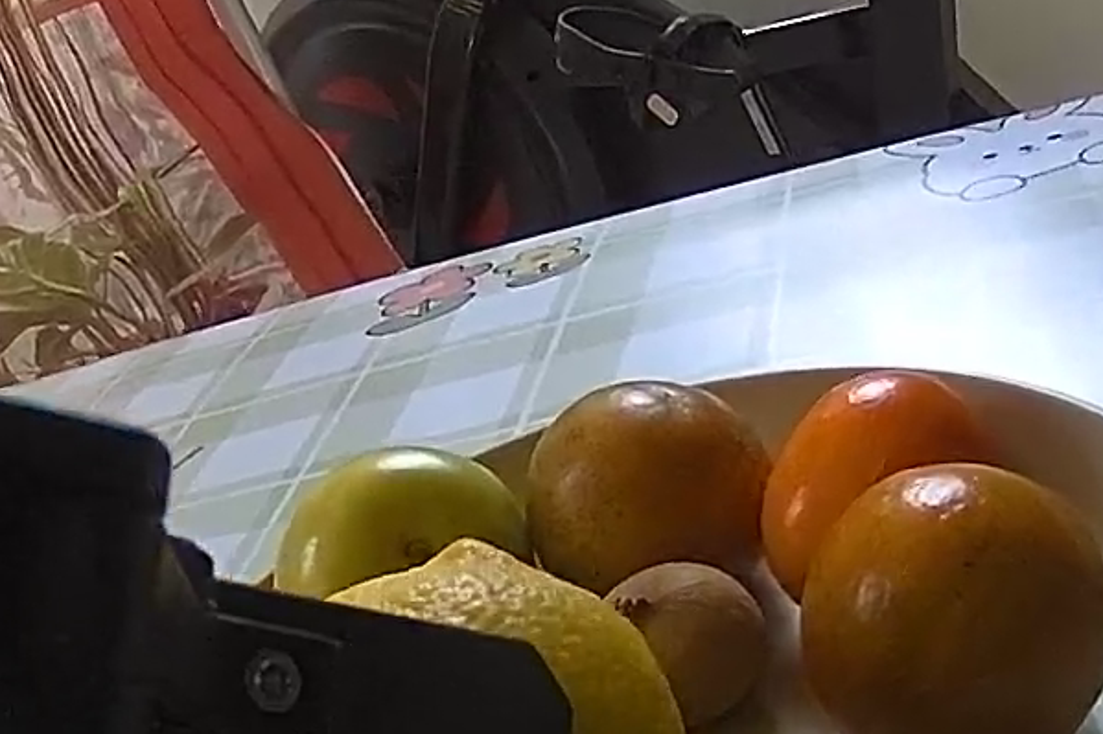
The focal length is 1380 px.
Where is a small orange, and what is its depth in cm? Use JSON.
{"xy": [892, 422], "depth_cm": 20.1}
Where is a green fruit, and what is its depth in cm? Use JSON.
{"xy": [380, 512], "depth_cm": 22.2}
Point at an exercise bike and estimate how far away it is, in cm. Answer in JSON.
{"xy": [483, 72], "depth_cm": 114.5}
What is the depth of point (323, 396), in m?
0.405
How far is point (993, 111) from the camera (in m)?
0.944
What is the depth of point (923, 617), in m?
0.158
